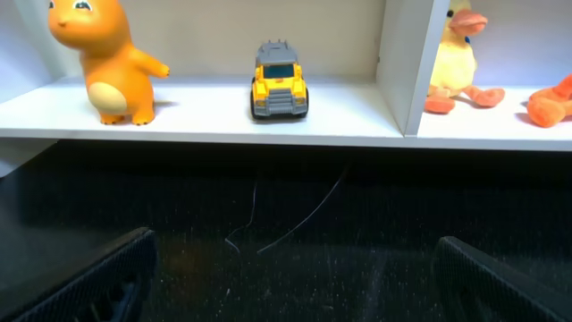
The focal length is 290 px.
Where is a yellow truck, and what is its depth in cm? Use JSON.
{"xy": [279, 82], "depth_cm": 30.0}
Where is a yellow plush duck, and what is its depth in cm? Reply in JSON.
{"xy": [454, 62], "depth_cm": 32.3}
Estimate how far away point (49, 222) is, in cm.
33.0
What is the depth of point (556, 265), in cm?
26.0
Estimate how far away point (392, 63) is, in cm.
34.0
